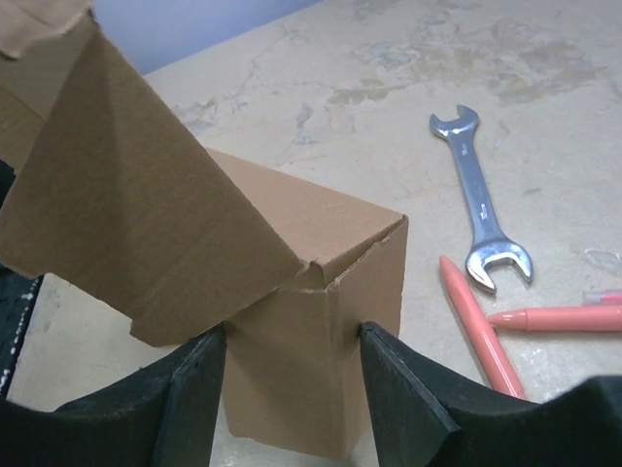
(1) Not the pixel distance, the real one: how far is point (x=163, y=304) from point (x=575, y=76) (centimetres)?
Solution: 35.6 cm
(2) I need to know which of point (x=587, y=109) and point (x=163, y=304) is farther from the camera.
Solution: point (x=587, y=109)
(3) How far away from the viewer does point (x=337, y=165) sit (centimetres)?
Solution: 33.9 cm
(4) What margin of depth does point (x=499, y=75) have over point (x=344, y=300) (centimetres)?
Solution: 23.5 cm
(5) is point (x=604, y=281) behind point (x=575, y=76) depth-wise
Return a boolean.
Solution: false
